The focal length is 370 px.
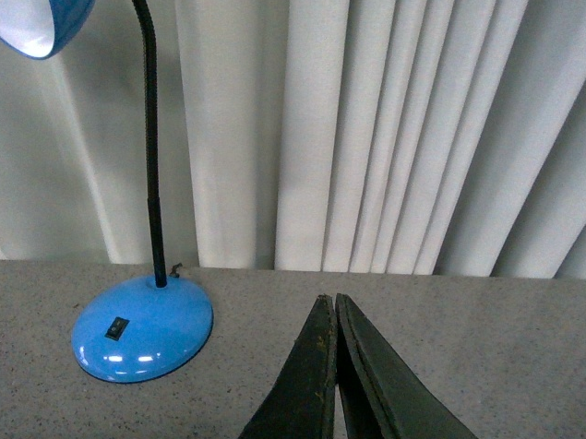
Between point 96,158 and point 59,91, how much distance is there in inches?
3.11

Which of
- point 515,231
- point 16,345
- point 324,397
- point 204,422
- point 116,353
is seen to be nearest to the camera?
point 324,397

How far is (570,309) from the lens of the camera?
454mm

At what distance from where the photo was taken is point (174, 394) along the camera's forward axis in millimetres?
343

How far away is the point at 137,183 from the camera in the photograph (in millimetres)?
447

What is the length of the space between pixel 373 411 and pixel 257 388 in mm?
315

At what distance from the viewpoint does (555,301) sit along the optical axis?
1.533 ft

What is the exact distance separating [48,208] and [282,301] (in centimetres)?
33.3

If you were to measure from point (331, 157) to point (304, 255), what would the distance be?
0.148 m

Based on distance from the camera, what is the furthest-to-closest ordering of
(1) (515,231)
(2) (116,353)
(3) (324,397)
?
1. (1) (515,231)
2. (2) (116,353)
3. (3) (324,397)

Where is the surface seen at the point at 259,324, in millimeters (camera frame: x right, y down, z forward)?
(-38, 121, 423)

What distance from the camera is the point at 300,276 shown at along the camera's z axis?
501 mm

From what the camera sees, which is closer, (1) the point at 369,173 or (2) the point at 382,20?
(2) the point at 382,20

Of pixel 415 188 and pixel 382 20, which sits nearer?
pixel 382 20

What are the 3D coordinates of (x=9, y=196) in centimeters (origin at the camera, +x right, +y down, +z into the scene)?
(-35.0, -2.8, 45.0)

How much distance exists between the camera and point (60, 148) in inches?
17.94

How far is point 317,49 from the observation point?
1.127ft

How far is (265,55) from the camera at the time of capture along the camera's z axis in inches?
15.15

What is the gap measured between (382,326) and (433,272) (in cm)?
15.8

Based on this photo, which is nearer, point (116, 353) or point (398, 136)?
point (116, 353)

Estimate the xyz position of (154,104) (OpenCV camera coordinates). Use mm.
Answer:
(-118, -98, 314)

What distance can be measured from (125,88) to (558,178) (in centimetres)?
51.3

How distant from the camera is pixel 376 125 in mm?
388
